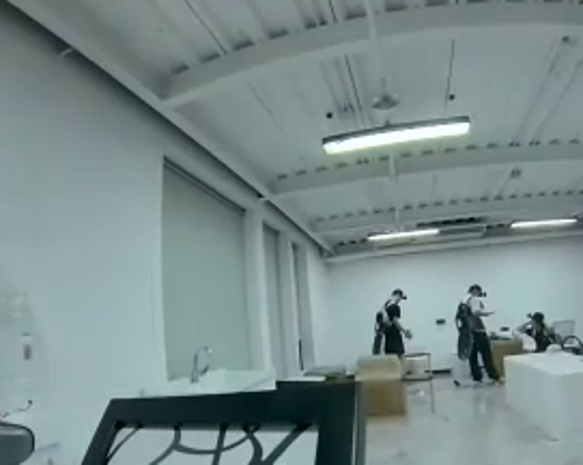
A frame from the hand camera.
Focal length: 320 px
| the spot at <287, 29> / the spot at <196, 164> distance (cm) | 143.6 |
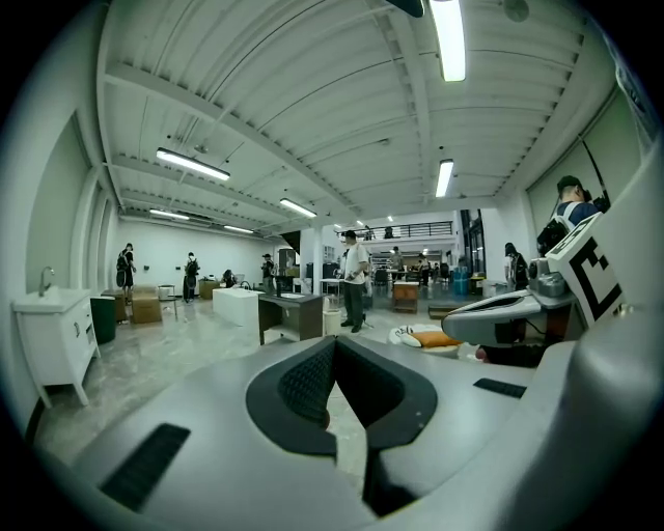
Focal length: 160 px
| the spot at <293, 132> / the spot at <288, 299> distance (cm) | 223.4 |
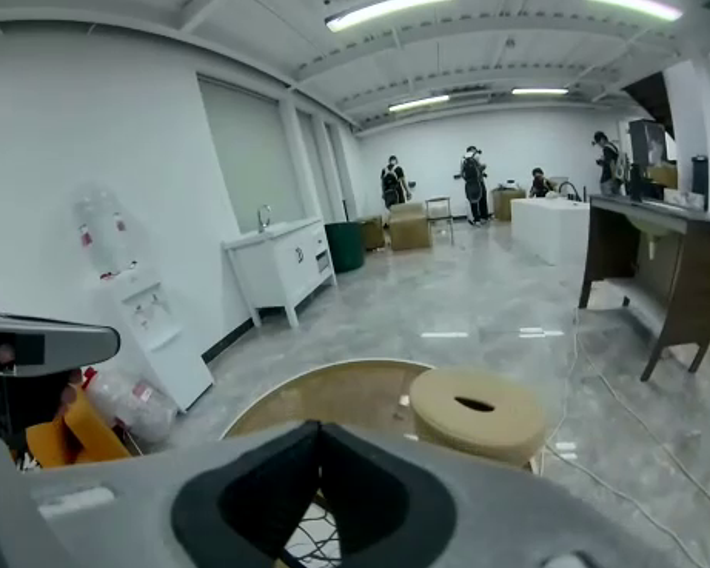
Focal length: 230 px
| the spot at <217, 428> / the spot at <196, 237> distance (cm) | 137.1 |
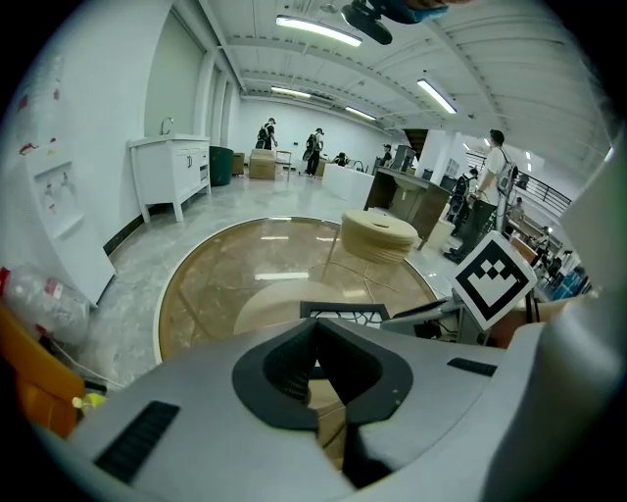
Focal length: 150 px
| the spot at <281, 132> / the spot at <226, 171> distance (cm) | 376.6 |
